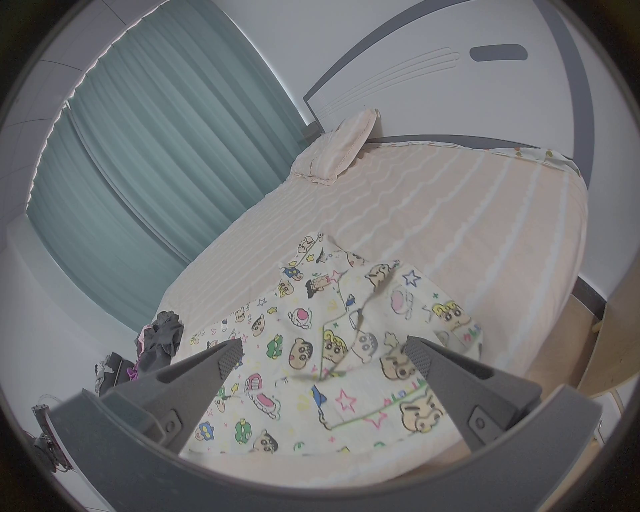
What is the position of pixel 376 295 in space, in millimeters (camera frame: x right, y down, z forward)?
(85, 59, 247)

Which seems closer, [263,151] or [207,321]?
[207,321]

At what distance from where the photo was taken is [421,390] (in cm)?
12.9

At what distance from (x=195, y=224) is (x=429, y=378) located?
1.835 meters

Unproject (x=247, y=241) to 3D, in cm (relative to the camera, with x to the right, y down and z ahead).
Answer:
(-33.7, -6.7, 76.5)

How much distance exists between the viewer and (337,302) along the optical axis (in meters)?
0.295

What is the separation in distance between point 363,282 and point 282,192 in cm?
92.9

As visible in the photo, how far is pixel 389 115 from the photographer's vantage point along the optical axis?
22.86 inches

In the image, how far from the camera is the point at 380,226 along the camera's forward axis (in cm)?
35.8

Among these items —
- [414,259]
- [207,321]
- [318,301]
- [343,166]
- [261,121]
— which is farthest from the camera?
[261,121]

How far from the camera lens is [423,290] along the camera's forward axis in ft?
0.714

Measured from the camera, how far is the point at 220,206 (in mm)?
1418

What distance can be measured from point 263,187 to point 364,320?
5.123ft

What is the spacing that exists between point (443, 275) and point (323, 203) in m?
0.448

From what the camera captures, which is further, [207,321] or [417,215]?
[207,321]

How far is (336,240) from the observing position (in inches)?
16.03

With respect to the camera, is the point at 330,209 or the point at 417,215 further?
the point at 330,209

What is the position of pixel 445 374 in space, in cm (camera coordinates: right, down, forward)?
(5.2, 5.0, 5.3)

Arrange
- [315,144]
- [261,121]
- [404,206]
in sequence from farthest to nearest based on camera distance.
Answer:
[261,121] → [315,144] → [404,206]

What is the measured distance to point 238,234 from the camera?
3.111 ft

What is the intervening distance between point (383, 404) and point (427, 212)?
1.091 feet

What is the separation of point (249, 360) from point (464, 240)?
1.475 ft

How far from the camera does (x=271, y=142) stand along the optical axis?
53.59 inches
